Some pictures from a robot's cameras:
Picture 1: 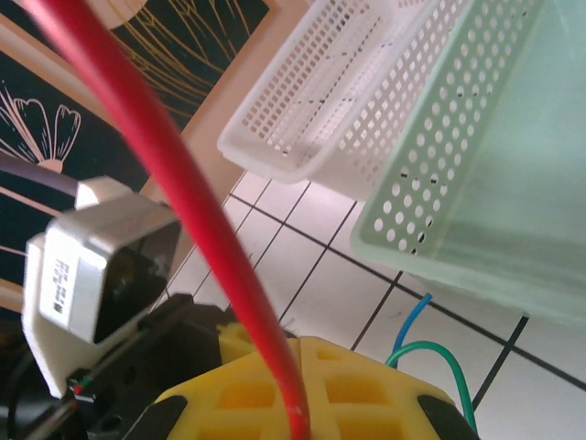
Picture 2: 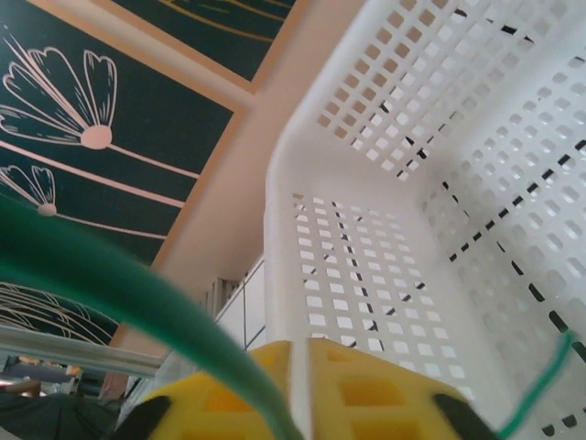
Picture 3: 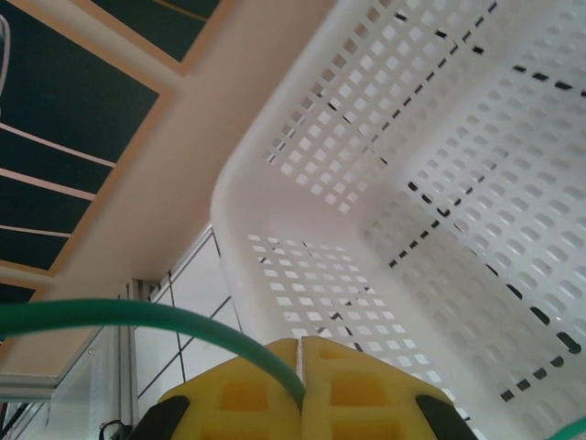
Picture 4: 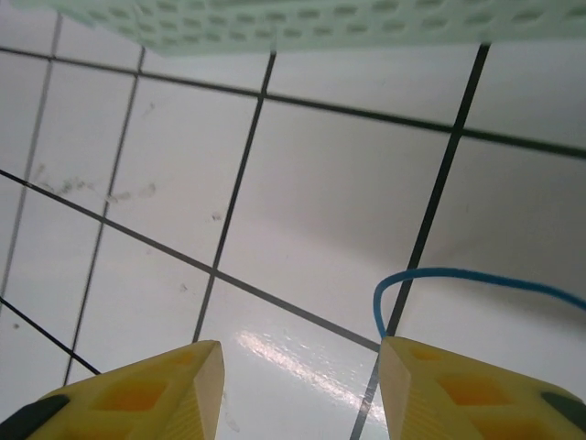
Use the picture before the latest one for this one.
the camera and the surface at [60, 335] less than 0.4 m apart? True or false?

False

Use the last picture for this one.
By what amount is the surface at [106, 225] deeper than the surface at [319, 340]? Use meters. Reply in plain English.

Depth difference is 0.069 m.

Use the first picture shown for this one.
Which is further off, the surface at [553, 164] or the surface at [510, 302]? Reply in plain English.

Farther: the surface at [553, 164]

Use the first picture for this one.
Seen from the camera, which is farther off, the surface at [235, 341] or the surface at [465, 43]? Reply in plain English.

The surface at [465, 43] is farther.

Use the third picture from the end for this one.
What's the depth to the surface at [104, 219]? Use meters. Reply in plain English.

I'd estimate 0.527 m.

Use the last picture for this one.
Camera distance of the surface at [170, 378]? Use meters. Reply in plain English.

Somewhere near 0.070 m.

